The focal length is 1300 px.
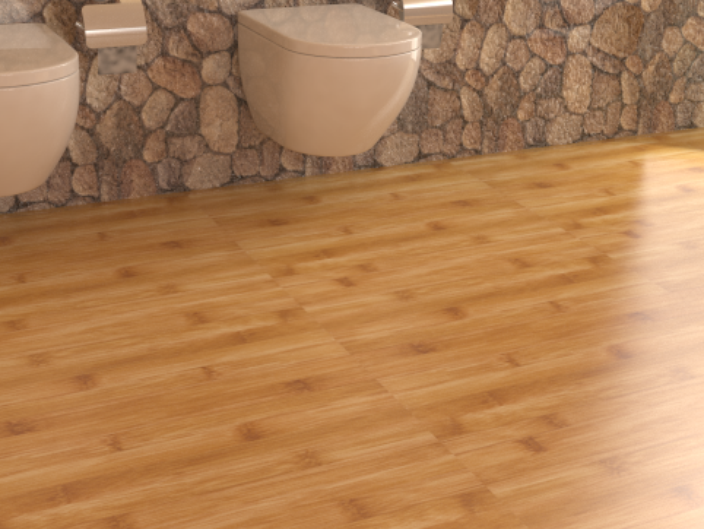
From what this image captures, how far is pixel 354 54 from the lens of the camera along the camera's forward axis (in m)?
3.15

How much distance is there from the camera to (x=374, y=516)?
7.08 feet

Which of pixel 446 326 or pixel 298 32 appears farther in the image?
pixel 298 32

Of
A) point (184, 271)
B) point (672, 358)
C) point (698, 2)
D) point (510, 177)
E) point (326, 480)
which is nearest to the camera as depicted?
point (326, 480)

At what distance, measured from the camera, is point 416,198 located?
12.0 ft

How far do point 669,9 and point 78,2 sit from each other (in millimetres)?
1905

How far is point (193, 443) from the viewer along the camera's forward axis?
2377 millimetres

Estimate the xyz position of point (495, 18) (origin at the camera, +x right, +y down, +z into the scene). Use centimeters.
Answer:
(43, -74, 386)

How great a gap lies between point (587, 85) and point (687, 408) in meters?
1.79

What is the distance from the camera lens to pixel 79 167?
348 centimetres

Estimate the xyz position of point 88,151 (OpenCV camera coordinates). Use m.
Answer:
(-0.70, -0.30, 3.48)

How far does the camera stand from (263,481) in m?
2.26

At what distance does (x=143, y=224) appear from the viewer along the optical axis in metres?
3.42

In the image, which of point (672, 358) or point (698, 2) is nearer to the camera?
point (672, 358)

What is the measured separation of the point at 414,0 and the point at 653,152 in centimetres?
103

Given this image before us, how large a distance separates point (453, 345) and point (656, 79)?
71.2 inches

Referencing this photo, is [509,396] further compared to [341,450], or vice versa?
[509,396]

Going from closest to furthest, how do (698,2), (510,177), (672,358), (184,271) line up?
(672,358) → (184,271) → (510,177) → (698,2)

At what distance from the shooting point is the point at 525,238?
336 cm

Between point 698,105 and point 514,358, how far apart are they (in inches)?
76.6

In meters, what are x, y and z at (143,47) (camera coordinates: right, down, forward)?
(-0.55, -0.57, 3.44)

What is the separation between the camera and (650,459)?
2334 millimetres

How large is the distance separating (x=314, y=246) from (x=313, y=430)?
938 millimetres
